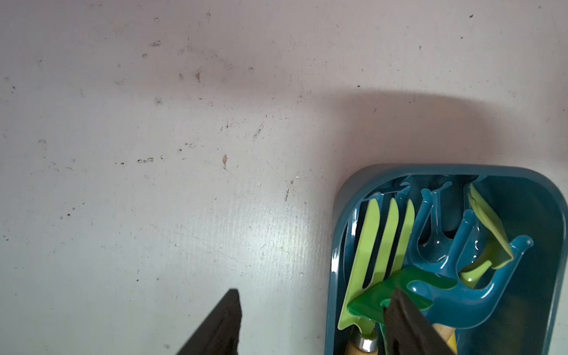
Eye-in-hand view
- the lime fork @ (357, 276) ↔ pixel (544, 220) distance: 0.136m
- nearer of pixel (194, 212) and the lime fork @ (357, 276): the lime fork @ (357, 276)
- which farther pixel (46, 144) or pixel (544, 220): pixel (46, 144)
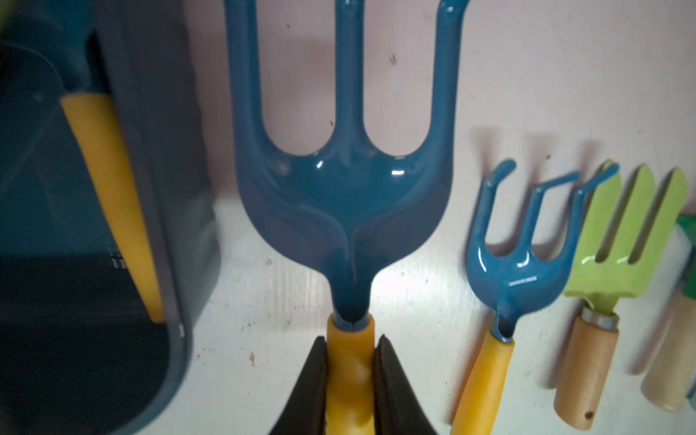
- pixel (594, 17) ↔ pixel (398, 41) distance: 0.107m
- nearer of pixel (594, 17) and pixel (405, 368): pixel (594, 17)
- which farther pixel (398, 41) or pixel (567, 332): pixel (567, 332)
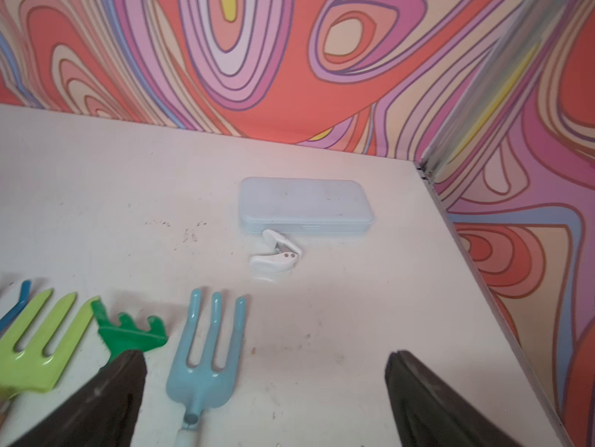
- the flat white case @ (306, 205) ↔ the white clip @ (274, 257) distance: 0.101m
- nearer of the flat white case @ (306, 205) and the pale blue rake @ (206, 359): the pale blue rake
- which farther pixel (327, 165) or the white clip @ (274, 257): pixel (327, 165)
